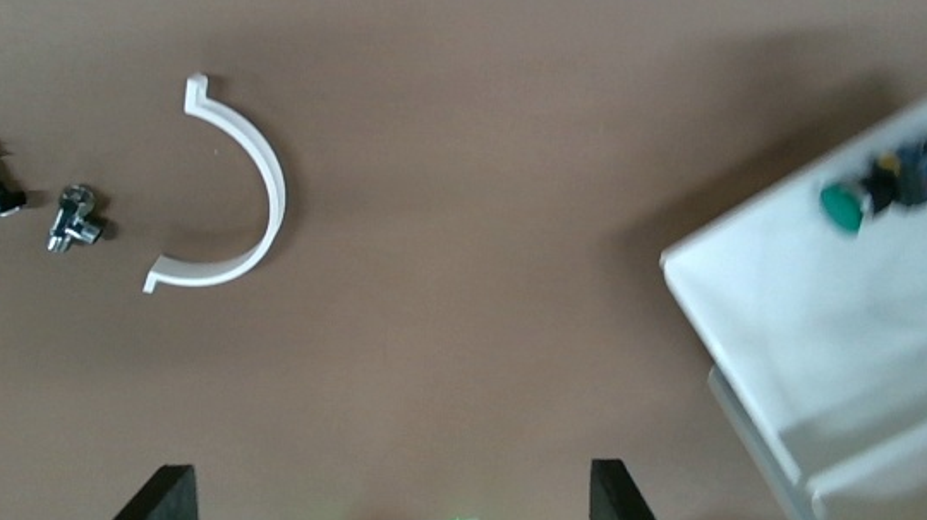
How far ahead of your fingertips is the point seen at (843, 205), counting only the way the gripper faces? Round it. 12 inches.
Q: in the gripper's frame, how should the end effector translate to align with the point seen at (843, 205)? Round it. Right by 11 inches, then up by 2 inches.
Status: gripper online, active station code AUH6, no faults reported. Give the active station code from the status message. AUH6
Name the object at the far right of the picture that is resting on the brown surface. A white open bin
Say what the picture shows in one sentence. A brown surface seen from above holds a curved white piece and a small shiny metal fitting, with a white bin at the right and dark gripper fingers at the bottom edge.
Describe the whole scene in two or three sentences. The camera looks down at a plain brown surface with a white C-shaped piece and a small chrome fitting on the left. On the right is a white open container with an object inside that has a green end and dark parts. Two dark gripper fingertips poke in from the bottom edge.
